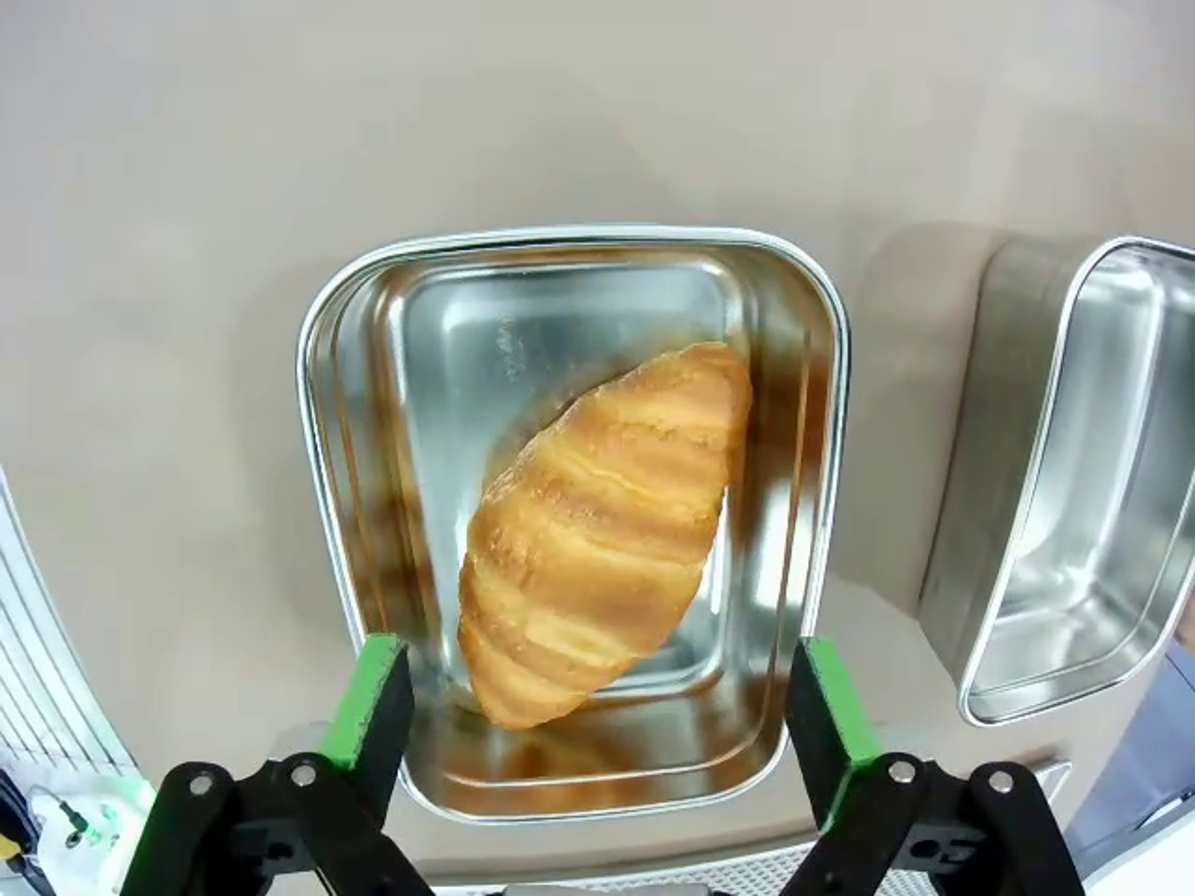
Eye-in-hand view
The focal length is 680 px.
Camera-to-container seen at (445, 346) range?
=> 195 mm
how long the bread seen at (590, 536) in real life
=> 121 mm
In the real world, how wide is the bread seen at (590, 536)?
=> 67 mm
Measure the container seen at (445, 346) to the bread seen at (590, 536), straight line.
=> 71 mm
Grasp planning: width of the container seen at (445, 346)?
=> 127 mm
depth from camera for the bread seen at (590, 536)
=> 179 mm
